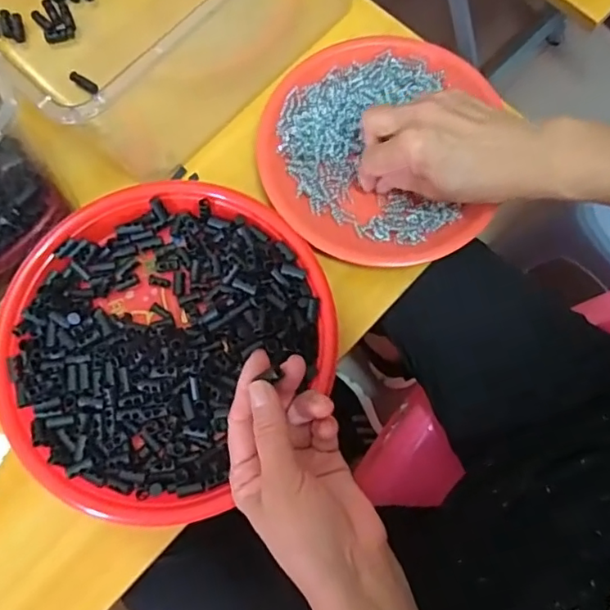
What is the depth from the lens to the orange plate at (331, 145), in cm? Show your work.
Opposite edges: (266, 106), (503, 106)
True size parallel to the image plane ≈ 18.8 cm
Size in pixels = 503 - 266 = 237 px
Focal length ≈ 540 px
Distance from the camera = focal length * true size / size in pixels = 540 * 18.8 / 237 = 42.8 cm
